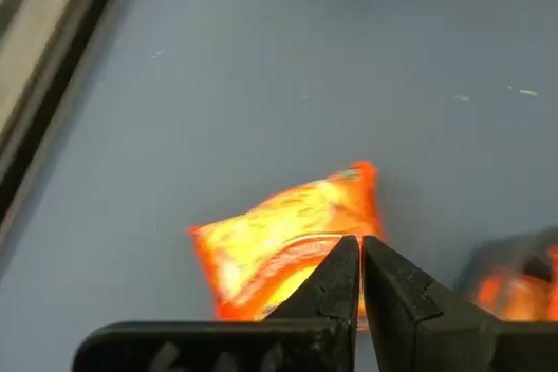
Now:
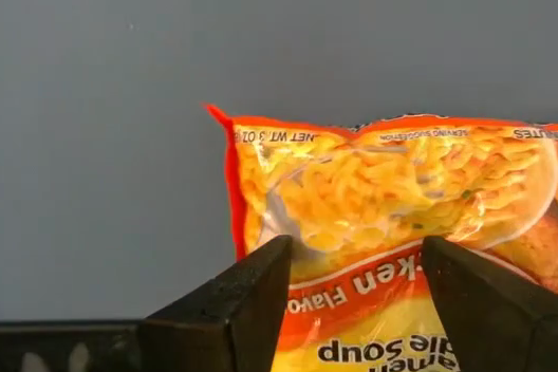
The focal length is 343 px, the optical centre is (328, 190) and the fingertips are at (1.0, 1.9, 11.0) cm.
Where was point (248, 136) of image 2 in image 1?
[206, 231]
